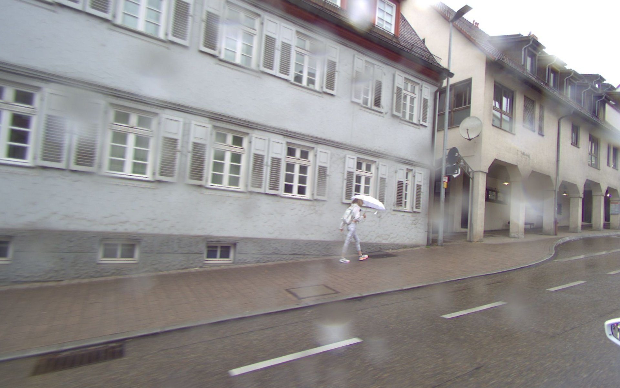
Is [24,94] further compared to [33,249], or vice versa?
[24,94]

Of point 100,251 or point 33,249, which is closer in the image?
point 33,249

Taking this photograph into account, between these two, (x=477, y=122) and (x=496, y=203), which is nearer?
(x=477, y=122)

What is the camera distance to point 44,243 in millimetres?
5764

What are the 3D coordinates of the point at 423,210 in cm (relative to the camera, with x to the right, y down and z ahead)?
(393, 46, 1128)

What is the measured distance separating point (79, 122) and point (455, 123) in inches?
541

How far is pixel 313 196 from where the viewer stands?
349 inches

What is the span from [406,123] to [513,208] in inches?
329

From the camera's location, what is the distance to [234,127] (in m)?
7.75

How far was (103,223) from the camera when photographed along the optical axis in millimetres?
6308

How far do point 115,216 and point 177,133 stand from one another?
205cm

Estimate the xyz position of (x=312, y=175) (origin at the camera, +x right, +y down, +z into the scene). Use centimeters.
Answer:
(-1, -57, 888)

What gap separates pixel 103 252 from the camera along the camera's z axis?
643 centimetres

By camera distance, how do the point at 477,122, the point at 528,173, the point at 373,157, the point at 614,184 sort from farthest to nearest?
the point at 614,184
the point at 528,173
the point at 477,122
the point at 373,157

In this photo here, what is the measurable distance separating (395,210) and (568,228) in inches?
592

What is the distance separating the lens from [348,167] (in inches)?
372

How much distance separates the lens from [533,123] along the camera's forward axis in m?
15.9

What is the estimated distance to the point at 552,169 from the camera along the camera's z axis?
1710 cm

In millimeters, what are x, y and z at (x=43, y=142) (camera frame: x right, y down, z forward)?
(-4875, -947, 5771)

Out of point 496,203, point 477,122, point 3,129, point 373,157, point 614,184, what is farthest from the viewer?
point 614,184

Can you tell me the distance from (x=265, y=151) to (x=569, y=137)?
64.1 ft

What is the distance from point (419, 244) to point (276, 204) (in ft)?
17.9

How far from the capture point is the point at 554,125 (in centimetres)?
1703
